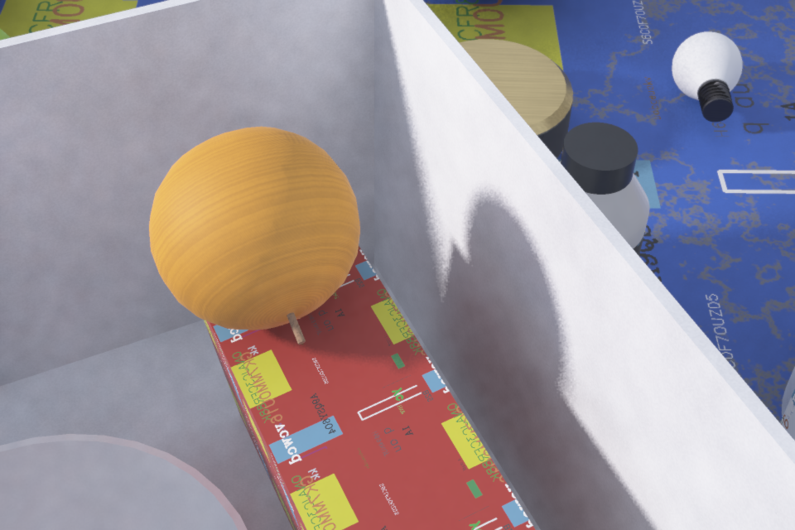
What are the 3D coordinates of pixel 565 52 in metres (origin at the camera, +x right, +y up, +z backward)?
(0.099, 0.125, -0.683)

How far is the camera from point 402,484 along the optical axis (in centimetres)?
35.3

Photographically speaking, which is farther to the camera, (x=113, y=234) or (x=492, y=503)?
(x=113, y=234)

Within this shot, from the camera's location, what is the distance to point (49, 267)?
0.471m

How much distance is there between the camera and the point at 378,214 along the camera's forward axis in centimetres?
53.0

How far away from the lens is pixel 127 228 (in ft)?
1.560

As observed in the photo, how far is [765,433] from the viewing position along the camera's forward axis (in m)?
0.291

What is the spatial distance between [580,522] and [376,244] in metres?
0.180

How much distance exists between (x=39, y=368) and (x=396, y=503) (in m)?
0.225

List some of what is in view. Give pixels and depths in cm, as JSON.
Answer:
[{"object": "bulb", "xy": [708, 72], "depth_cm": 62.5}]

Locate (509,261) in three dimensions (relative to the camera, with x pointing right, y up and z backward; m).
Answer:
(0.039, 0.001, -0.407)

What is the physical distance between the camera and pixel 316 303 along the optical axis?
0.375 m

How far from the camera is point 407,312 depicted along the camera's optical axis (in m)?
0.533

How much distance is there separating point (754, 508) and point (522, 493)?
0.168m

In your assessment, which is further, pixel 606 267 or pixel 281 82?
pixel 281 82

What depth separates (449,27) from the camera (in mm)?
699

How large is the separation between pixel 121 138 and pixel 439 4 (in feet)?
1.059

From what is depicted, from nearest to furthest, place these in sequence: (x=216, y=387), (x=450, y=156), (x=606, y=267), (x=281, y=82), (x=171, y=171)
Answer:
(x=606, y=267) → (x=171, y=171) → (x=450, y=156) → (x=281, y=82) → (x=216, y=387)
